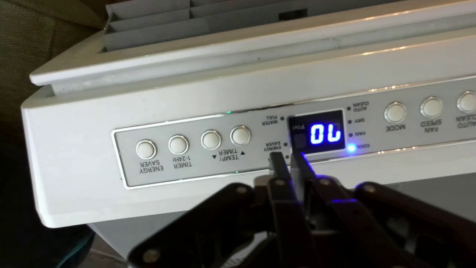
If a push sent the small button at [177, 142] sliding toward the blue light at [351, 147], which direction would it head from the camera's viewpoint, left or right?
(a) right
(b) left
Answer: a
Keeping the blue light visible while masking the small button at [177, 142], from which side of the image should a card slide in: left or right?
(a) right
(b) left
Answer: b
